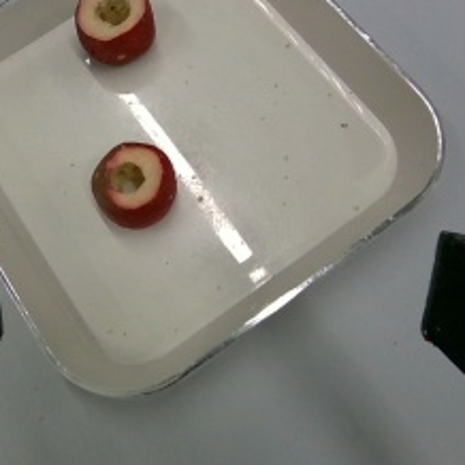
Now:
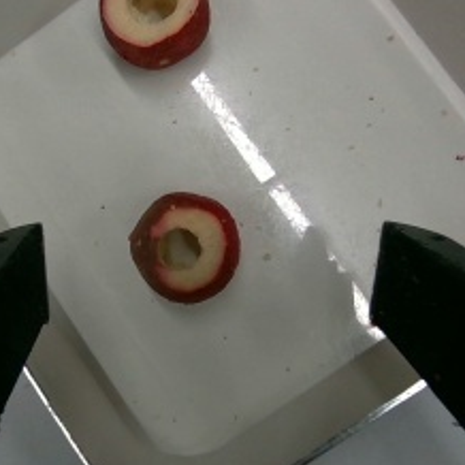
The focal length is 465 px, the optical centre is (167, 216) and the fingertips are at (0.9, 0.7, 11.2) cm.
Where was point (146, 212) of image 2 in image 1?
[104, 157]
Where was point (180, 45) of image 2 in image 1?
[132, 42]
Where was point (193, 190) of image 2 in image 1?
[140, 142]
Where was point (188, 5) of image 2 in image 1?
[137, 12]
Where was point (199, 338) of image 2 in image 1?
[144, 261]
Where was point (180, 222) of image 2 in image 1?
[128, 158]
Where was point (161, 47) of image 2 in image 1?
[118, 42]
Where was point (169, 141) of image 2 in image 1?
[125, 116]
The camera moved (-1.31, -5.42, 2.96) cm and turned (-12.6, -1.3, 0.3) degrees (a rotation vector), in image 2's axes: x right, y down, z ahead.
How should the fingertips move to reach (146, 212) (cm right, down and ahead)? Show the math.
Same point in image 1: (104, 157)
Lens distortion: small
Without the rotation = (104, 157) rotated by (12.6, 1.3, -0.3) degrees = (111, 49)
Parallax in y = 49 - 212 = -163 px
Pixels from centre = 49 - 216 = -167 px
Depth = (focal length × move down - pixels from centre × move ahead) / parallax = (465 × (-5.42) - (-167) × 2.96) / (-163) = (-2520.3 - (-494.32)) / (-163) = -2025.98 / (-163) = 12.4 cm
Right of the camera = (x - centre x) × depth / focal length = (146 - 167) × 12.4 / 465 = -0.6 cm
Down from the camera = (y - centre y) × depth / focal length = (212 - 216) × 12.4 / 465 = -0.1 cm
From the fingertips = (right, down, depth) - fingertips = (-0.6, -0.1, 12.4) - (0.9, 0.7, 11.2) = (-1.5, -0.8, 1.2) cm
Would the fingertips close on that exact spot? maybe
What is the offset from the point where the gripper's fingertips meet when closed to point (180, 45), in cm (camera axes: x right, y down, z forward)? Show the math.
Same point in image 1: (132, 42)
Lens distortion: small
Without the rotation = (132, 42) rotated by (12.6, 1.3, -0.3) degrees = (138, -87)
Parallax in y = -87 - 45 = -132 px
Pixels from centre = -87 - 216 = -303 px
Depth = (focal length × move down - pixels from centre × move ahead) / parallax = (465 × (-5.42) - (-303) × 2.96) / (-132) = (-2520.3 - (-896.88)) / (-132) = -1623.42 / (-132) = 12.3 cm
Right of the camera = (x - centre x) × depth / focal length = (180 - 167) × 12.3 / 465 = 0.3 cm
Down from the camera = (y - centre y) × depth / focal length = (45 - 216) × 12.3 / 465 = -4.5 cm
From the fingertips = (right, down, depth) - fingertips = (0.3, -4.5, 12.3) - (0.9, 0.7, 11.2) = (-0.6, -5.2, 1.1) cm
Would the fingertips close on that exact spot? no
